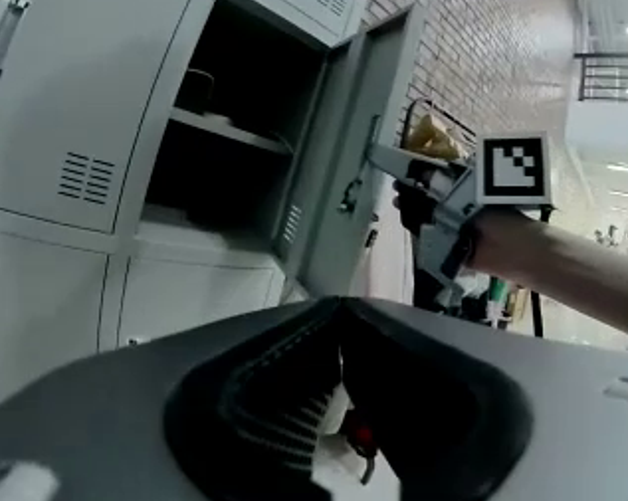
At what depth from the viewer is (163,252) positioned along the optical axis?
46.8 cm

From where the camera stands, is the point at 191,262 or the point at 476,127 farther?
the point at 476,127

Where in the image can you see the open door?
(353, 169)

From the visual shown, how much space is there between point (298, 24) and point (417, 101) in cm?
71.7

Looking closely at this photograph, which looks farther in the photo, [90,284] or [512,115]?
[512,115]

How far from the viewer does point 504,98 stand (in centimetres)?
180.5

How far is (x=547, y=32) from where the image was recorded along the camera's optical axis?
2128 mm

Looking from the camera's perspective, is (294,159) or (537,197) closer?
(537,197)

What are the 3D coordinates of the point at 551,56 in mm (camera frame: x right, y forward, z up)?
(2795, 2337, 2072)

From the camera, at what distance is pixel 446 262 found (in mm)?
260

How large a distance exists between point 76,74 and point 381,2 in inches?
46.58

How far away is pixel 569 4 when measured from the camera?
8.322 ft

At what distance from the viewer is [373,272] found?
2.940 feet

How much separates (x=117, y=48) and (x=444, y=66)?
155.0 centimetres

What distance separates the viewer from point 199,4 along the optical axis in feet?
1.09

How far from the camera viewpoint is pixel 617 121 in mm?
2857

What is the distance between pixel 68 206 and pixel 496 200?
51.1cm

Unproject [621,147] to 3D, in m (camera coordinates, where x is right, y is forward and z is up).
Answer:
(4.499, 2.939, 1.157)
